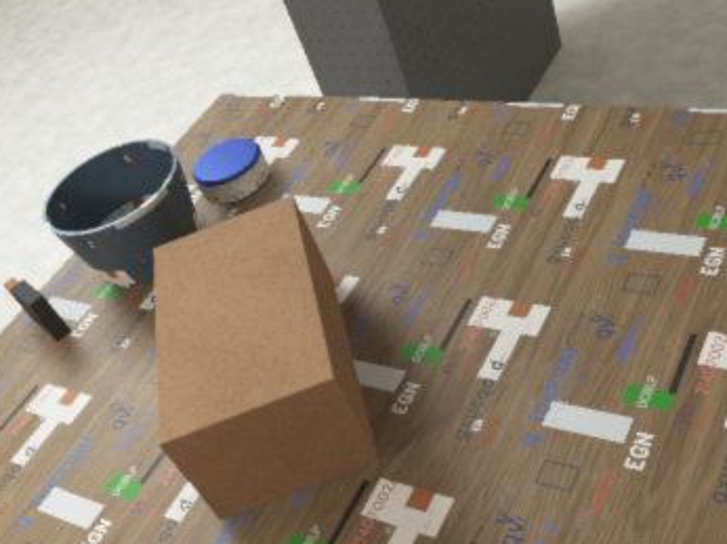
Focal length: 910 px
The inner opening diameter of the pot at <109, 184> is 15cm.
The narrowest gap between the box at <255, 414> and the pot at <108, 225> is 9cm.
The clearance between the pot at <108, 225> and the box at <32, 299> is 5cm.
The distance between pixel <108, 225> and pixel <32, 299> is 11cm.
